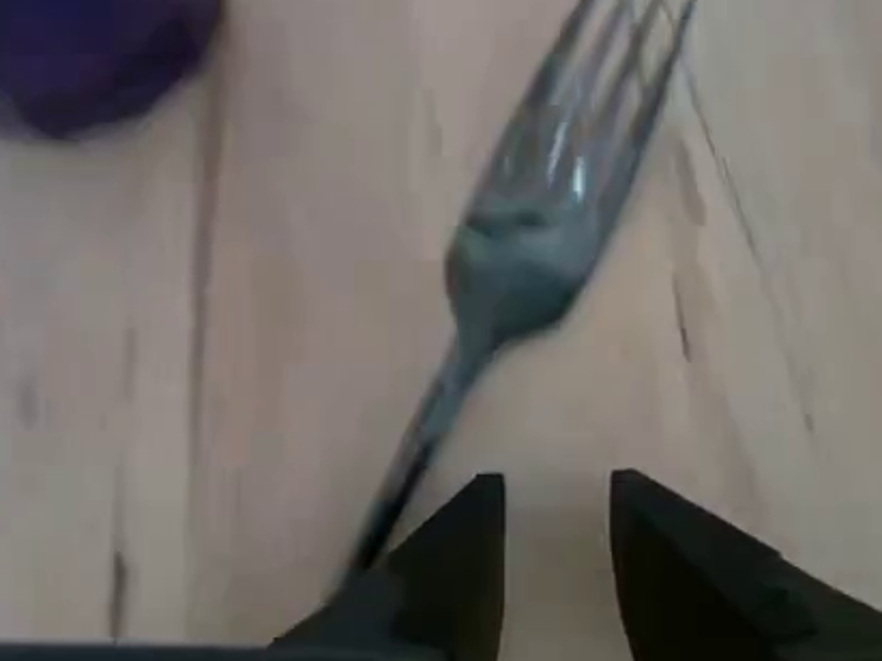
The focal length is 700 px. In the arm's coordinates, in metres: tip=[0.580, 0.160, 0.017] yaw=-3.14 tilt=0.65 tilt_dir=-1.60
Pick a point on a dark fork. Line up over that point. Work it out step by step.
Dark fork: pixel (531, 239)
Going straight down, the gripper lands at: (561, 499)
Error right in the picture ≈ -0.004 m
Error up in the picture ≈ 0.043 m
Picture right, in the arm's axes = (cos(yaw), sin(yaw)) = (cos(-3.14), sin(-3.14)) = (-1.000, -0.002)
Picture up, in the arm's axes = (-sin(yaw), cos(yaw)) = (0.002, -1.000)
Move = error right * picture right + error up * picture up = -0.004 * (-1.000, -0.002) + 0.043 * (0.002, -1.000) = (0.004, -0.043) m
Goal = tip + move = (0.580, 0.160) + (0.004, -0.043) = (0.584, 0.117) m
Length of the move = sqrt(0.004^2 + (-0.043)^2) = 0.043 m
Lined up to begin with (within 0.02 m)? 0.043 >= 0.02, so no
